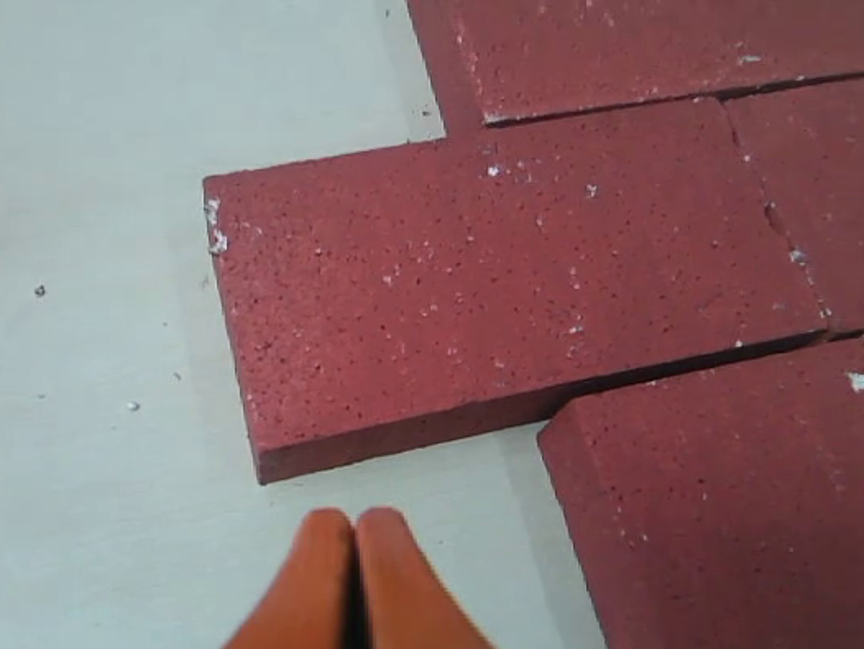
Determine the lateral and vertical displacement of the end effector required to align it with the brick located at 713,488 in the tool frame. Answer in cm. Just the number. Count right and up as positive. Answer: [+13.4, -7.8]
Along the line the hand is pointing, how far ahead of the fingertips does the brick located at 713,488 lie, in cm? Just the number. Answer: 16.2
